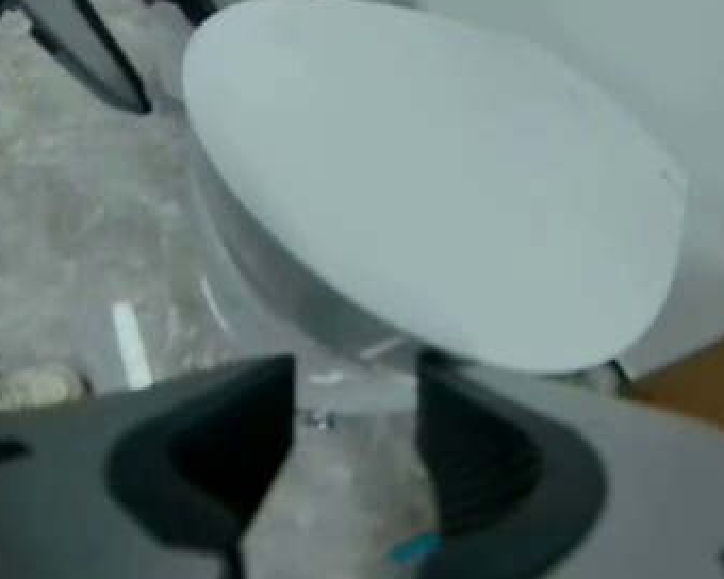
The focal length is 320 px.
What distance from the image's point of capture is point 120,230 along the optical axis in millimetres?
531

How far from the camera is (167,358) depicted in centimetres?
48.3

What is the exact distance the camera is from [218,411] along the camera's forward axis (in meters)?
0.068

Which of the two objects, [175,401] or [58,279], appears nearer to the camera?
[175,401]

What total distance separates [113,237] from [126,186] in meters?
0.137

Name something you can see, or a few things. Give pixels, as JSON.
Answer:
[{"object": "small blue scrap", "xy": [414, 546]}]

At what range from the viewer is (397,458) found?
1.769 ft

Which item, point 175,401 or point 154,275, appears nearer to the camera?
point 175,401

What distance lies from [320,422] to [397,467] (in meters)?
0.150

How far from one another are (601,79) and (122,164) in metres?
1.101

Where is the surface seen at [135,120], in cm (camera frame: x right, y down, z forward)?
(-59.9, -40.9, 64.1)

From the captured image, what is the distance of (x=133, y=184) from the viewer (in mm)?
579

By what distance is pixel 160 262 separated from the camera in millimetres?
542

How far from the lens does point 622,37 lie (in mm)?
420

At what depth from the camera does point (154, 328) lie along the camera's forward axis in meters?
0.492

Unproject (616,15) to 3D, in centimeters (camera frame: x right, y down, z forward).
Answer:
(55.2, -52.4, 40.4)

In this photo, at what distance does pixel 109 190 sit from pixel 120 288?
24.1 centimetres
